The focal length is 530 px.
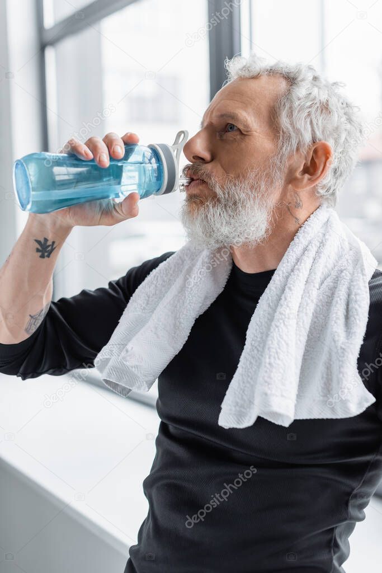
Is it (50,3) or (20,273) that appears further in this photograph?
(50,3)

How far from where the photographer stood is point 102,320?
1.08 metres

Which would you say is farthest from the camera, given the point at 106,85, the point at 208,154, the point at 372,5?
the point at 106,85

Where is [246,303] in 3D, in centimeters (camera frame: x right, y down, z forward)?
(10, 3, 91)

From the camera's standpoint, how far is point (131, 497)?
1297 millimetres

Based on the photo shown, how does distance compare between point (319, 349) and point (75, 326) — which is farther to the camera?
point (75, 326)

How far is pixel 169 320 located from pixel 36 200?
312 millimetres

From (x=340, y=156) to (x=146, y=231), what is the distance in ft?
3.67

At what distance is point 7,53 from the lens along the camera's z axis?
6.85 feet

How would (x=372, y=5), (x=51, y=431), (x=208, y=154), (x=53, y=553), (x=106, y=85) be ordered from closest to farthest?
(x=208, y=154) → (x=372, y=5) → (x=53, y=553) → (x=51, y=431) → (x=106, y=85)

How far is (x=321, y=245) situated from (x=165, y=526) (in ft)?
1.70

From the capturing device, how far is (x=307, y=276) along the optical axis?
82 cm

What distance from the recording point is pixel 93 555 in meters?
1.20

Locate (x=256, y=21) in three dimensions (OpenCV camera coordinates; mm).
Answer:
(172, -697, 1396)

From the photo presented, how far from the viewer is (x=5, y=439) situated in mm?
1633

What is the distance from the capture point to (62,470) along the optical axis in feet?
4.67

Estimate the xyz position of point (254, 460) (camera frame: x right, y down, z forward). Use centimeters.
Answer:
(10, 26, 80)

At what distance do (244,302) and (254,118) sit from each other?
12.6 inches

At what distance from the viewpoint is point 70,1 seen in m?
2.02

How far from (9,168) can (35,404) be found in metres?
0.97

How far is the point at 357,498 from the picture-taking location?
0.78m

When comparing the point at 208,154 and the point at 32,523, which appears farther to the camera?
the point at 32,523

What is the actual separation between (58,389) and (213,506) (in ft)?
4.35
